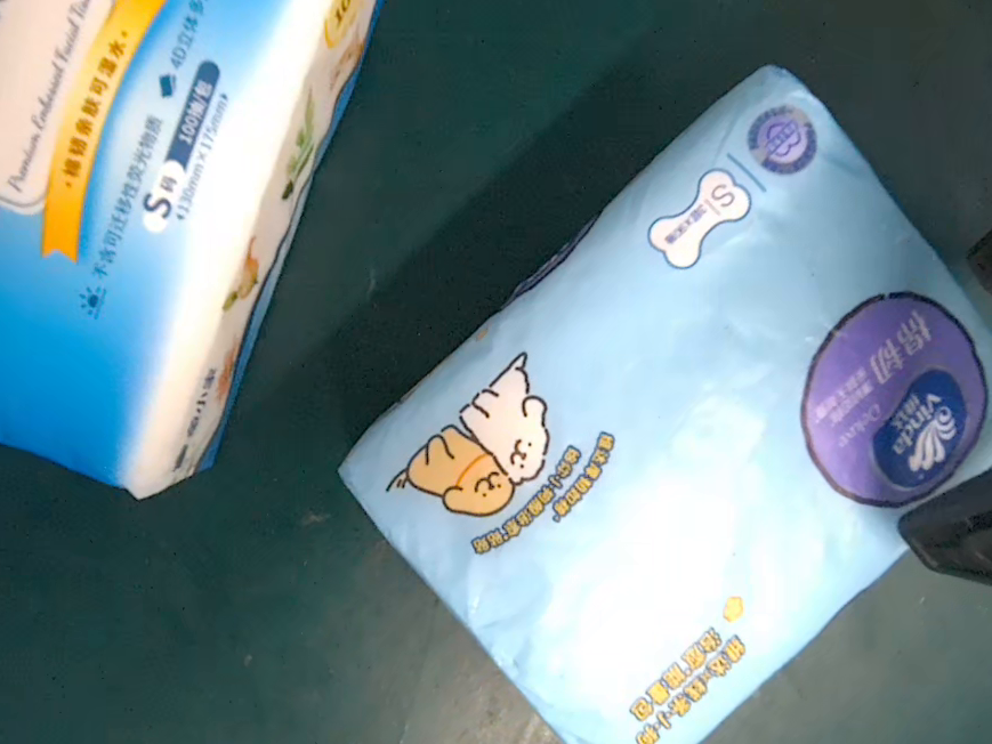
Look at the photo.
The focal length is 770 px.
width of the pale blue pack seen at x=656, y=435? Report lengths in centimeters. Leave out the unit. 13.0
